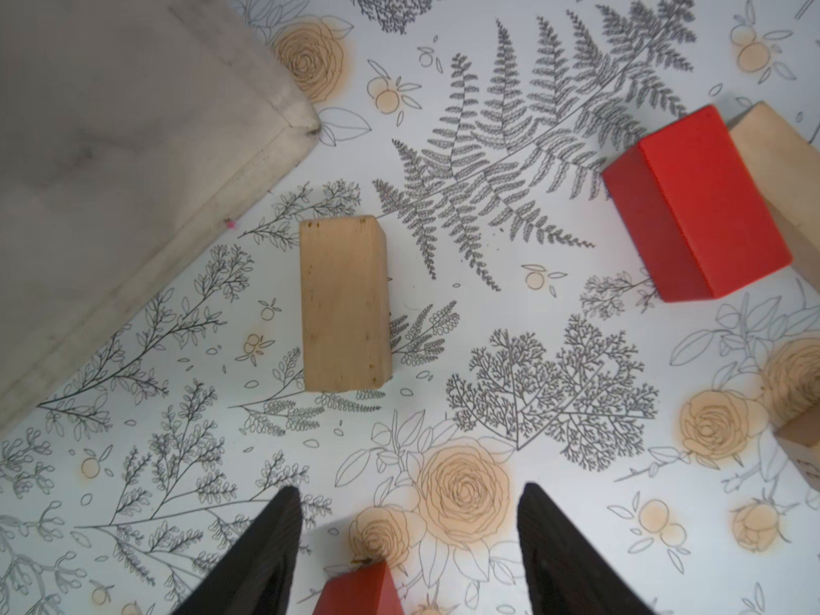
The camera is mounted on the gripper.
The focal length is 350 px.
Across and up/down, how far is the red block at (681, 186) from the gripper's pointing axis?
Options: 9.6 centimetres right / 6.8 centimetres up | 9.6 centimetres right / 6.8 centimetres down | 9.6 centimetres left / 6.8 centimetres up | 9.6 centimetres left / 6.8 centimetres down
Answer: 9.6 centimetres right / 6.8 centimetres up
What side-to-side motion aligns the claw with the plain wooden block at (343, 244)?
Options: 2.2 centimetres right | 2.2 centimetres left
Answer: 2.2 centimetres left
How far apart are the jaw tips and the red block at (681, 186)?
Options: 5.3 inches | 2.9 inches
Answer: 5.3 inches
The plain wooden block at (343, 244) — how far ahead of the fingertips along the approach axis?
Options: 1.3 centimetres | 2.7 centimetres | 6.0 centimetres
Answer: 6.0 centimetres
